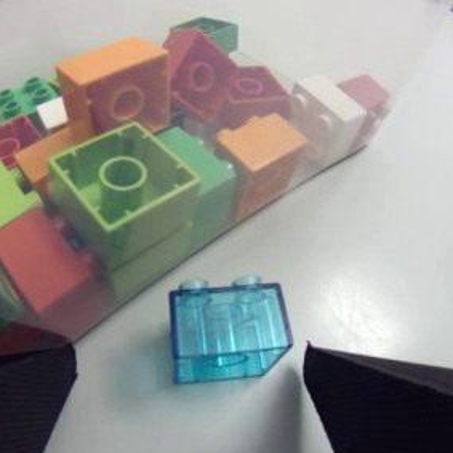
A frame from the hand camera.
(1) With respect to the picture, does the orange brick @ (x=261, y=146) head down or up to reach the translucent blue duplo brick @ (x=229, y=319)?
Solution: Down
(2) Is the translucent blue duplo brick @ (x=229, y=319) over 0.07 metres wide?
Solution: No
